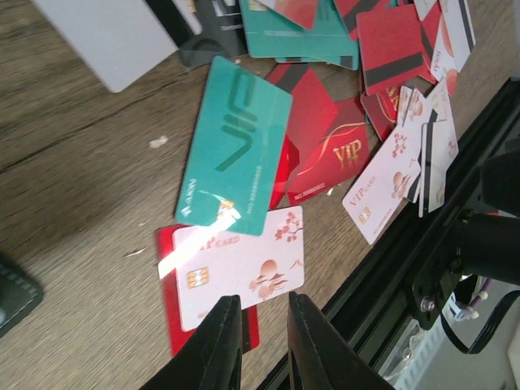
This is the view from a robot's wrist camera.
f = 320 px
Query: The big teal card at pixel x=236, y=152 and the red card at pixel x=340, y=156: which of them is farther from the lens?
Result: the red card
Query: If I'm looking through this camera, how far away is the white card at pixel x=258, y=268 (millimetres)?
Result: approx. 188mm
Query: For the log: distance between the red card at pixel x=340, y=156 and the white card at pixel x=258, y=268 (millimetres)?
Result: approx. 96mm
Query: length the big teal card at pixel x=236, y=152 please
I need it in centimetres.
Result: approx. 8.6cm
